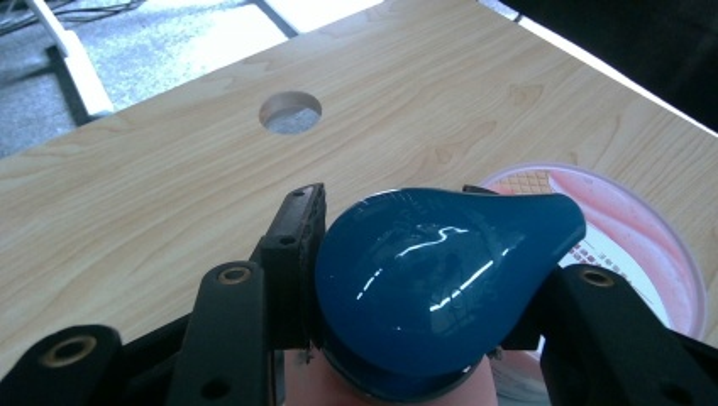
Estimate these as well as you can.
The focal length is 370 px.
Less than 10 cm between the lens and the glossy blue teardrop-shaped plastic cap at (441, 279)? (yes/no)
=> Yes.
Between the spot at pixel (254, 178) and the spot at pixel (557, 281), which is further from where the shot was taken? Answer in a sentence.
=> That's the spot at pixel (254, 178).
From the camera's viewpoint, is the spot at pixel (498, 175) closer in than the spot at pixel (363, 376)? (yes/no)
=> No.
